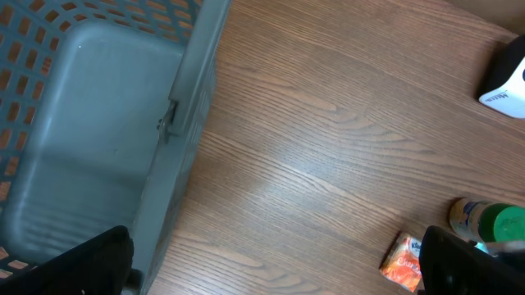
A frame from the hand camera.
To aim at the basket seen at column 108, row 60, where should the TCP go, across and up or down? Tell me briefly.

Go 23.9 centimeters to the left and 1.5 centimeters up.

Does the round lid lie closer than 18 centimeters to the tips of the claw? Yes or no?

no

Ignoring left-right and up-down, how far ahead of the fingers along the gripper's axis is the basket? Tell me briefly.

35.4 centimeters more.

